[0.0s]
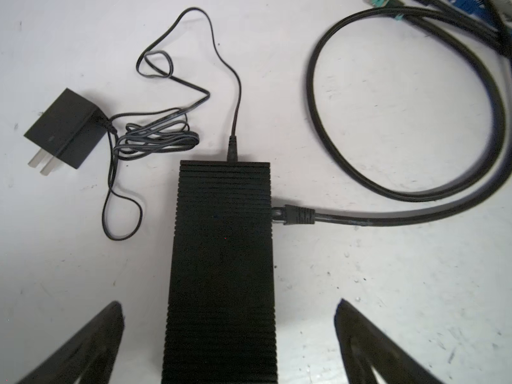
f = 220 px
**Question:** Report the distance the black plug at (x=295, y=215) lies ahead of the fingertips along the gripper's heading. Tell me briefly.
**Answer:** About 6.9 centimeters.

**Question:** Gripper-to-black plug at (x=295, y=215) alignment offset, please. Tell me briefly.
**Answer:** About 5.0 centimeters to the right and 0.1 centimeters up.

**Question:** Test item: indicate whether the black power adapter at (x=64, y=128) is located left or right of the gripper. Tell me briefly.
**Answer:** Going by the photo, left.

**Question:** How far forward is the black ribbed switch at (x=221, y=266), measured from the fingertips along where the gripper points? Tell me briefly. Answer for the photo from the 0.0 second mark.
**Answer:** Around 4.0 centimeters to go.

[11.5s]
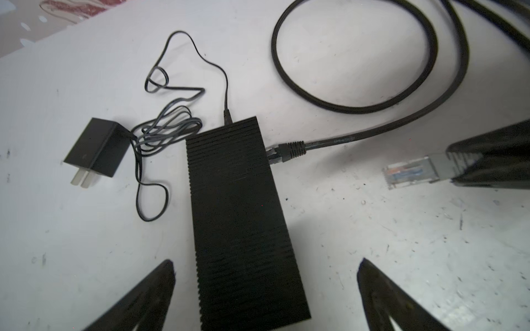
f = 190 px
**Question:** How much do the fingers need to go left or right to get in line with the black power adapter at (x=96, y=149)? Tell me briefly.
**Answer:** It's 15.5 centimeters to the left.

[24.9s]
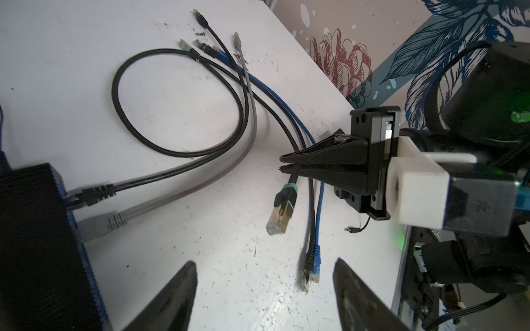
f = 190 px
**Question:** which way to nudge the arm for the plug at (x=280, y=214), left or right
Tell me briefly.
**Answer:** Right for the plug at (x=280, y=214).

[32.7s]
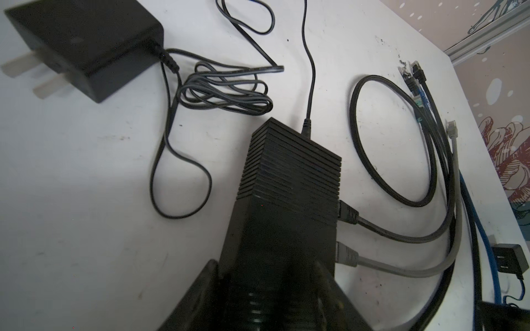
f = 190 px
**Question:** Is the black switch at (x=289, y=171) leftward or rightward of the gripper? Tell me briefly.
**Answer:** Going by the photo, right.

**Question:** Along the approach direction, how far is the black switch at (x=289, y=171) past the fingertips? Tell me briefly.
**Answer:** Estimated 3.5 centimeters.

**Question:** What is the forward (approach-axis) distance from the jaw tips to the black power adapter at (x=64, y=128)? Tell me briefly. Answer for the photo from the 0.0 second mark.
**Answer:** 10.6 centimeters from the fingertips.

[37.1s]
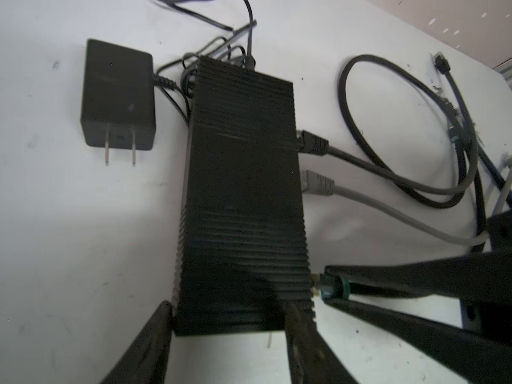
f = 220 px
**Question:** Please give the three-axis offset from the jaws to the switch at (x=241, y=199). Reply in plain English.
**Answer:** 0.8 centimeters to the right, 3.3 centimeters up and 3.5 centimeters forward in the gripper frame.

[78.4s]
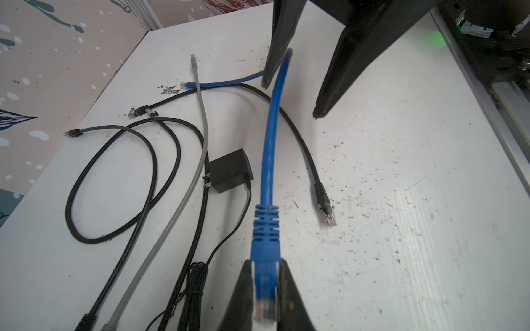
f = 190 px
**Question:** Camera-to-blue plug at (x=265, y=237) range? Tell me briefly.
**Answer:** Maybe 8.2 centimeters.

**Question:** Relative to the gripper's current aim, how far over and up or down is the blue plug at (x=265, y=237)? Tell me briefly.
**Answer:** You'd go 0.1 centimeters to the right and 2.3 centimeters up.

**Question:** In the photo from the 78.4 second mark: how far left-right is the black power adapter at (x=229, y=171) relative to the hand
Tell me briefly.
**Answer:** Best guess: 3.9 centimeters to the left.

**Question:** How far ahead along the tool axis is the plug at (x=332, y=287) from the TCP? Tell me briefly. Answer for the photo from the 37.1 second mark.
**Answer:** About 2.1 centimeters along the axis.

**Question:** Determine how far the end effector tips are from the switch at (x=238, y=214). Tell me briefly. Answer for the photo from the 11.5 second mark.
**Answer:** approx 4.6 centimeters

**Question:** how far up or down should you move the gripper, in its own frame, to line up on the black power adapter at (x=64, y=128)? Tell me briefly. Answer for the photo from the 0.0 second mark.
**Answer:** Jog 5.1 centimeters up.

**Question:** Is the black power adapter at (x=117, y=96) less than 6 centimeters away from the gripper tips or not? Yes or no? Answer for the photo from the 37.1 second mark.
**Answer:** No.

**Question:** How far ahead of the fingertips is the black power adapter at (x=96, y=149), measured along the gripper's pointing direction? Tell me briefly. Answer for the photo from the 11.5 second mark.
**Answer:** I'd say 10.1 centimeters.

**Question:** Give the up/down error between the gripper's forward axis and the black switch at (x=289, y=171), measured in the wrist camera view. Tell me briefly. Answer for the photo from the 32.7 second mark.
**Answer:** Roughly 3.3 centimeters up.

